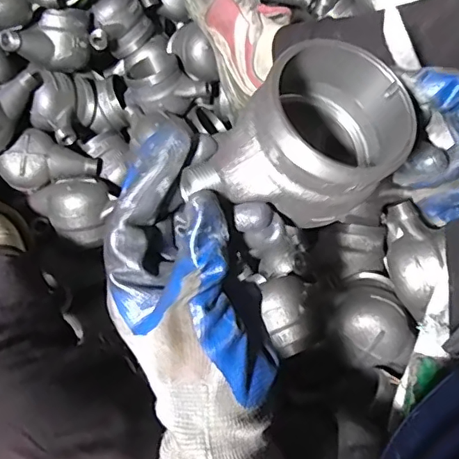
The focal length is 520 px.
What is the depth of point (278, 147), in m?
0.23
